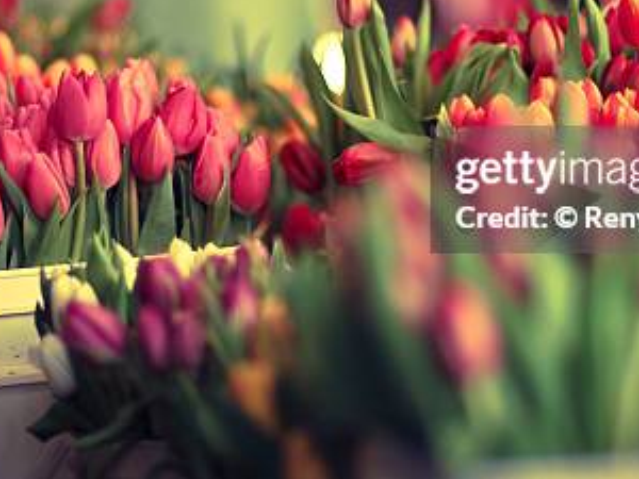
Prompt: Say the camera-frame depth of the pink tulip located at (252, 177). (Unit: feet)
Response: 7.0 feet

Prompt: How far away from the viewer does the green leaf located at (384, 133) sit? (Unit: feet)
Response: 6.6 feet

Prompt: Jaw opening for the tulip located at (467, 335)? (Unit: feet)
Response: 0.1 feet

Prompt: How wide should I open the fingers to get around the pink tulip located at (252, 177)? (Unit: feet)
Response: 0.1 feet

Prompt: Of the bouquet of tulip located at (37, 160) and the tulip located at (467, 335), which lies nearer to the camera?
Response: the tulip

